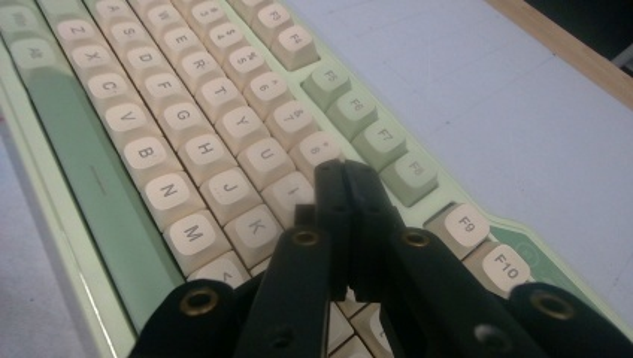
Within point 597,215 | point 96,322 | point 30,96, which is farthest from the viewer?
point 597,215

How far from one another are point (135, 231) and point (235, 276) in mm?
37

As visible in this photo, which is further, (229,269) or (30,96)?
(30,96)

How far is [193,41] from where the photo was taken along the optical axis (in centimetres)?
15.1

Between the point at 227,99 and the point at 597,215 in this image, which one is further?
the point at 597,215

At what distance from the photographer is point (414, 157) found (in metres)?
0.132

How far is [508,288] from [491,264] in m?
0.010

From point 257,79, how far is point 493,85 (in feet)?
0.584

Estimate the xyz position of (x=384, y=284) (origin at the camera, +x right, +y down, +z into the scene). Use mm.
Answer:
(16, 25, 77)

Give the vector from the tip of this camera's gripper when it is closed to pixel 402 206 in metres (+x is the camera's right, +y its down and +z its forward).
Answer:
(0.026, 0.005, 0.019)

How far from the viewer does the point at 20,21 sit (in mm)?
142

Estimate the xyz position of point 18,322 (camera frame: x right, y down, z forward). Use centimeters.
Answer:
(-10.3, 5.0, 11.2)

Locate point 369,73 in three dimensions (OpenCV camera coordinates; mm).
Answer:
(35, -69, 212)

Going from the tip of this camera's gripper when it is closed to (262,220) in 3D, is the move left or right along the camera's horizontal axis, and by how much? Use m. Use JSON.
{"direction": "left", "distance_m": 0.028}

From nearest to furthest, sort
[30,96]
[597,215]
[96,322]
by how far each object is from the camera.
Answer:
[96,322]
[30,96]
[597,215]

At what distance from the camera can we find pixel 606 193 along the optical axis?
0.653 ft

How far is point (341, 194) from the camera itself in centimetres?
8.8

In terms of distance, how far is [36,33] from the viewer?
0.141m

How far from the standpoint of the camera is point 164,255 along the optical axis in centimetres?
10.7

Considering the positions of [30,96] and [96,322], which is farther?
[30,96]

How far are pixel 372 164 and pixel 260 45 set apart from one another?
8.3 cm

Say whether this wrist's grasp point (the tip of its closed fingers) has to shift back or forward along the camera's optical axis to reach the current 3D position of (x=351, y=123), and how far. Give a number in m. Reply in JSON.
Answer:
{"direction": "forward", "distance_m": 0.027}

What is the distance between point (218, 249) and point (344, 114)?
75 millimetres

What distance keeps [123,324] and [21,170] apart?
0.299 feet

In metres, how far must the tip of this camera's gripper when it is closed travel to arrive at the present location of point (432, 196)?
0.045

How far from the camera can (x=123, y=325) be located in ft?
0.325

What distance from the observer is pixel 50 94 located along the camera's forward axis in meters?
0.127
